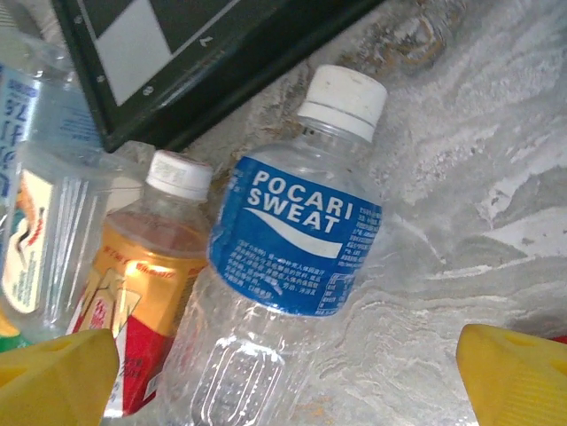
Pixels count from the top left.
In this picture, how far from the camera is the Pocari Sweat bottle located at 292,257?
Approximately 0.118 m.
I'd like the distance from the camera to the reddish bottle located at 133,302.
Approximately 0.157 m.
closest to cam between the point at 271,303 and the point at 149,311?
The point at 271,303.
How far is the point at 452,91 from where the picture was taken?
Approximately 0.148 m.
